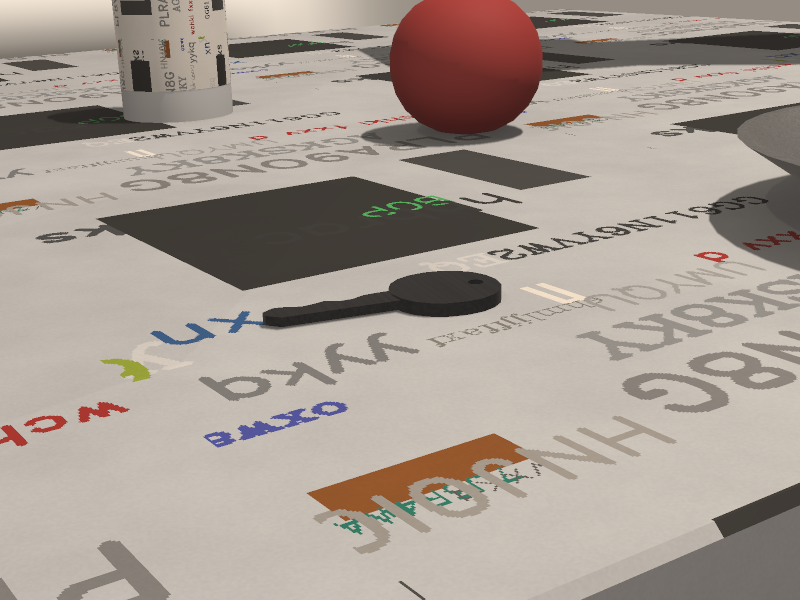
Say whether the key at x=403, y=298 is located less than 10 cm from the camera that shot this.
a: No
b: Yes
a

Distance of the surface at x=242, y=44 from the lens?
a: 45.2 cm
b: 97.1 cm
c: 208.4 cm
b

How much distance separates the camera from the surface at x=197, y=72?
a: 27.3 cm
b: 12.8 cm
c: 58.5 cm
c

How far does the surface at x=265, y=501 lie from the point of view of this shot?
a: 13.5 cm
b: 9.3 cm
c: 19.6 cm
c

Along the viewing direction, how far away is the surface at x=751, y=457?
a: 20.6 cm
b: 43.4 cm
a

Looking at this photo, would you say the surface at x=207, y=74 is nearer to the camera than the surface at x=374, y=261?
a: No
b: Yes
a

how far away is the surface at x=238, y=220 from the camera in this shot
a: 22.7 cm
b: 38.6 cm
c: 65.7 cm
b

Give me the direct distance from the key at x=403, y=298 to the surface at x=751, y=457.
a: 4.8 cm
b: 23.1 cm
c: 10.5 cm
c

